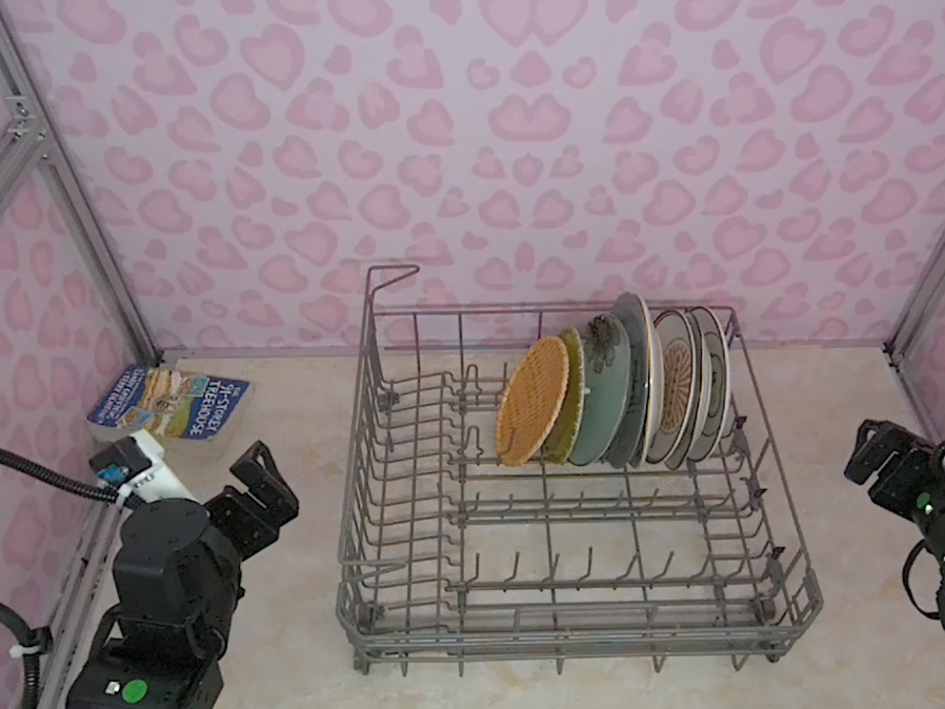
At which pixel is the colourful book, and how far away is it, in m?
(168, 405), 1.131 m
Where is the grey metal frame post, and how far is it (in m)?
(38, 120), 0.930 m
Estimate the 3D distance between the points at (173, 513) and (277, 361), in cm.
70.9
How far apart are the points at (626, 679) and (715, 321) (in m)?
0.432
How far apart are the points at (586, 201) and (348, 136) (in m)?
0.326
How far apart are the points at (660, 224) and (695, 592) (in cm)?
50.2
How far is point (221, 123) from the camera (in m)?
0.980
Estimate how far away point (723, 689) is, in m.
0.892
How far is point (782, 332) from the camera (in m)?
1.259
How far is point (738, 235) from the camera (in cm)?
111.1
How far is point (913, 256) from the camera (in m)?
1.142
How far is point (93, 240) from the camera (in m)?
1.071
